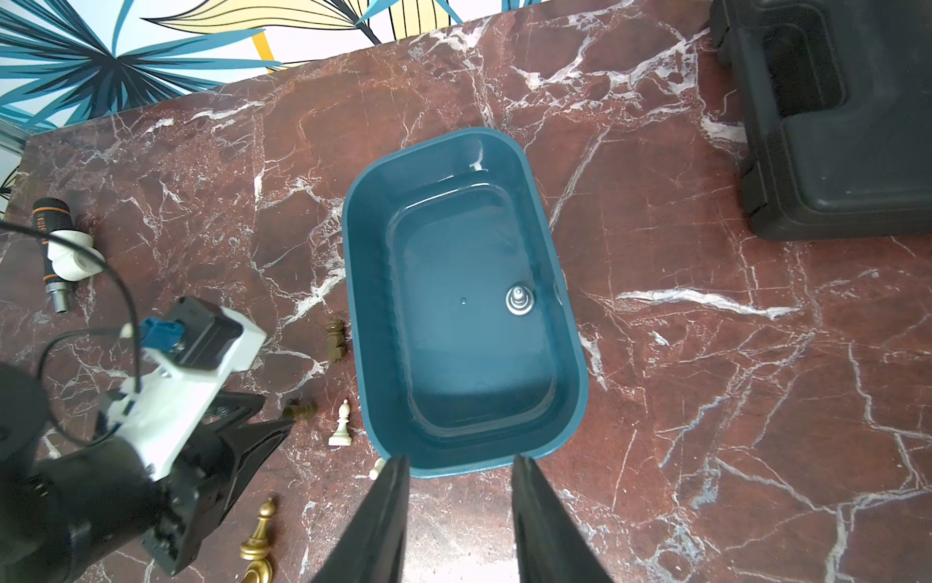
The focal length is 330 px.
Prompt: is the robot hand on the right or left of the gold pawn near (254, 549) in this shot?
Response: Right.

Prompt: To place the gold pawn near (254, 549) at the black case near (830, 63), which direction across the image would it travel, left or right?
Response: Right.

Prompt: To reach the gold pawn near (254, 549) in this image, which way should the black case near (830, 63) go vertically?
Response: Down.

Prompt: moving the gripper 0.1 m forward: do the fingertips end up short of the black case near (830, 63)? Answer yes or no.
Response: Yes.

Prompt: Would 0.076 m of travel straight ahead put the fingertips short of the gold pawn near (254, 549)? Answer yes or no.
Response: Yes.

